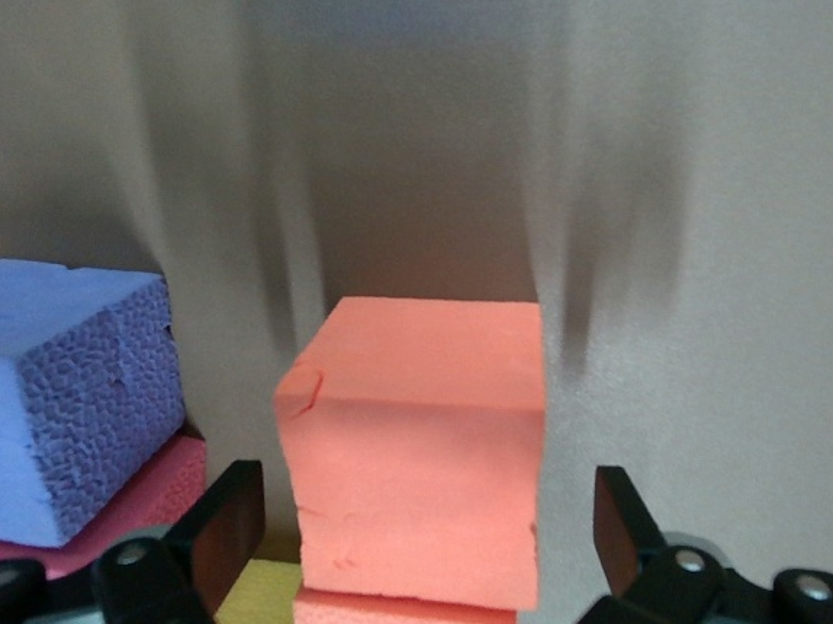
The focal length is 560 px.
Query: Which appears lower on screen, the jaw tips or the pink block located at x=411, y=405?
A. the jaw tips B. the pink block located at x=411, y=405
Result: A.
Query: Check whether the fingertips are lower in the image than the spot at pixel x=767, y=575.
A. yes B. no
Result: B.
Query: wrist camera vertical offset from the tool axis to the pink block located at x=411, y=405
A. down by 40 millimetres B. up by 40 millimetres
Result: B.
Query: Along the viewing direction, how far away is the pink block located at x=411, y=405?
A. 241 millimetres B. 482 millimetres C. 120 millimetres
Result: C.
